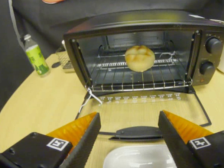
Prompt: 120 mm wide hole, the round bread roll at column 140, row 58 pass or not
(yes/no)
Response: Yes.

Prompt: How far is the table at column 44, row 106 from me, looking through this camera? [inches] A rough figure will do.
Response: It's roughly 11 in from the lens.

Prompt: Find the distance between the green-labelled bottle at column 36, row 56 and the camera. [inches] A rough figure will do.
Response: Maybe 14 in.

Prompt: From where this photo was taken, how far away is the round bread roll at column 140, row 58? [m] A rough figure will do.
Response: The camera is 0.25 m from the round bread roll at column 140, row 58.

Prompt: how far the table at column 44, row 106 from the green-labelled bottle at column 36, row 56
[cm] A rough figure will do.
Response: They're about 22 cm apart.

